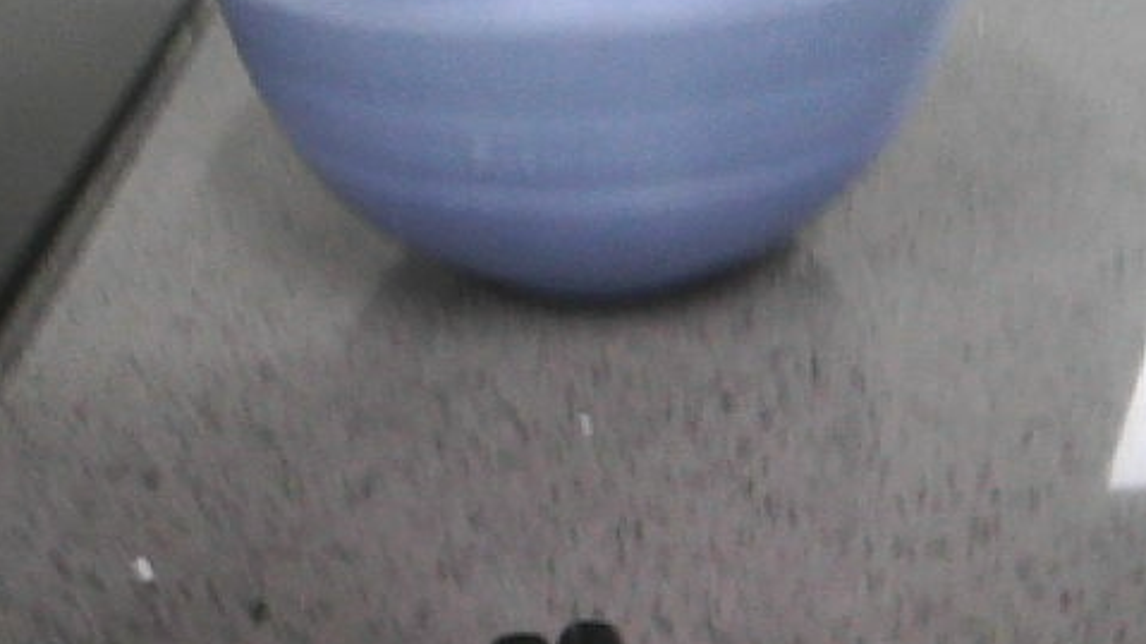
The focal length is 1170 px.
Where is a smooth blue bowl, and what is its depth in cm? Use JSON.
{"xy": [584, 68], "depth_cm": 17.6}
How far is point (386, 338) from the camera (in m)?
0.237
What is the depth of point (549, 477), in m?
0.199
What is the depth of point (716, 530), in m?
0.186
